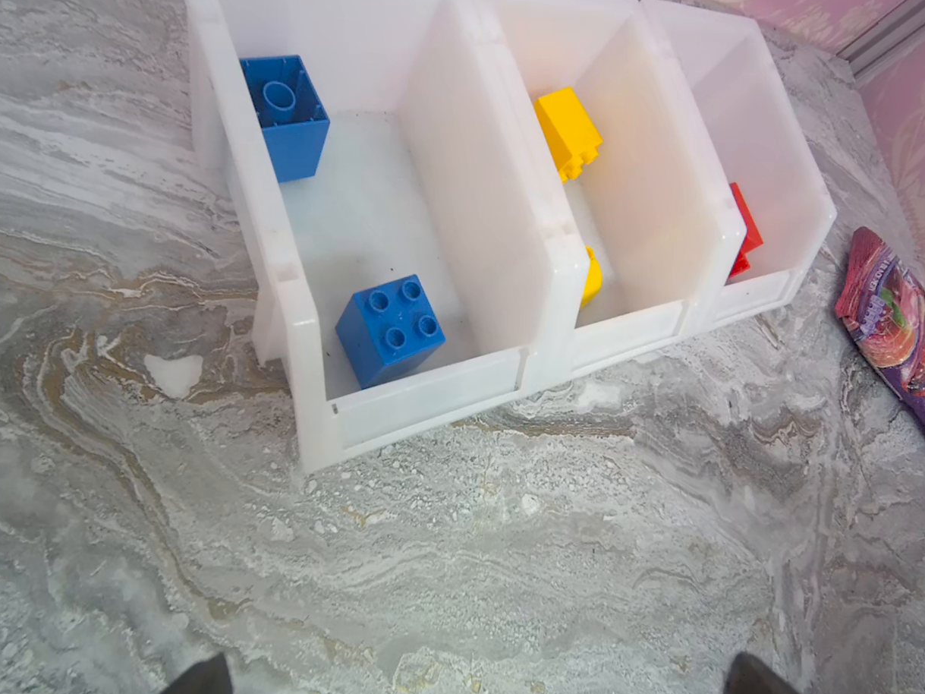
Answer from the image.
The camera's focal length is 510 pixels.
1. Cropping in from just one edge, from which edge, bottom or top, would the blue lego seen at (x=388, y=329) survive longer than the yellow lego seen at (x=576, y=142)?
Top
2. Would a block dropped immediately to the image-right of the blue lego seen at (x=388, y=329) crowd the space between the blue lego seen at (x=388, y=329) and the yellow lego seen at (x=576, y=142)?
Yes
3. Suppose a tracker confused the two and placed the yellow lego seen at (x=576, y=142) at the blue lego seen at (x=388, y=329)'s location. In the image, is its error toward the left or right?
Left
